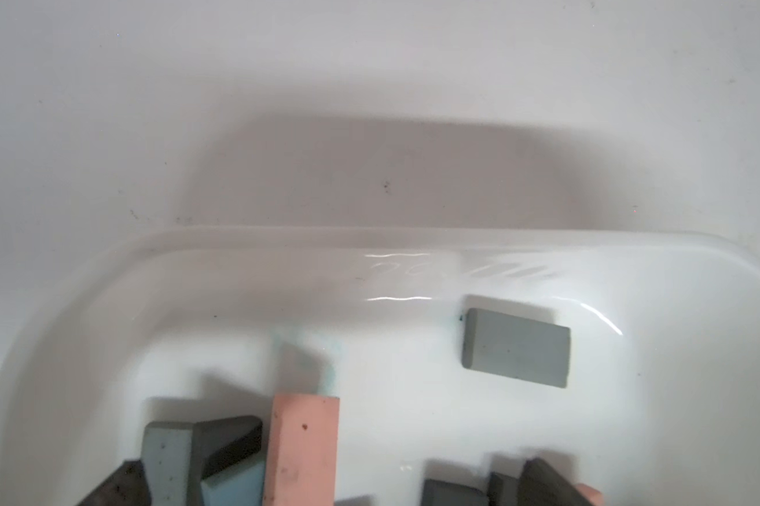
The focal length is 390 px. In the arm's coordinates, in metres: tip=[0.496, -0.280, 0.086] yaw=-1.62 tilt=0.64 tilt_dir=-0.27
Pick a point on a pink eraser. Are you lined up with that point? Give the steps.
Pink eraser: pixel (300, 472)
Going straight down, the gripper lands at: (308, 429)
Error right in the image ≈ -0.003 m
Error up in the image ≈ -0.013 m
Image right, in the arm's axes = (cos(yaw), sin(yaw)) = (cos(-1.62), sin(-1.62)) = (-0.049, -0.999)
Image up, in the arm's axes = (-sin(yaw), cos(yaw)) = (0.999, -0.049)
Move = error right * image right + error up * image up = -0.003 * (-0.049, -0.999) + (-0.013) * (0.999, -0.049) = (-0.013, 0.004) m
New position = tip + move = (0.496, -0.280) + (-0.013, 0.004) = (0.483, -0.276) m
Distance to move = sqrt((-0.013)^2 + 0.004^2) = 0.014 m
Lined up (within 0.02 m)? 0.014 < 0.02, so yes
